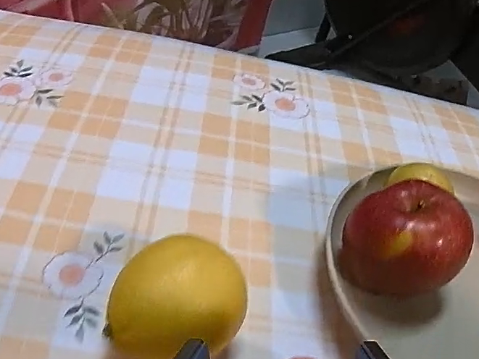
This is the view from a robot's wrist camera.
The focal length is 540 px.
**Question:** Sweeping upward from the bottom border of the picture, would the lemon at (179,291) be reached before the red apple?
[a] no
[b] yes
**Answer:** [b]

**Question:** Trimming the image upward from its lower edge, which of the red apple or the lemon is the first to be trimmed off?
[a] the lemon
[b] the red apple
**Answer:** [a]

**Question:** To reach the red apple starting at the lemon, which would be the wrong way to move in the image, left or right?
[a] right
[b] left
**Answer:** [b]

**Question:** To reach the lemon starting at the red apple, which would be the wrong way to move in the image, right or left?
[a] right
[b] left
**Answer:** [a]

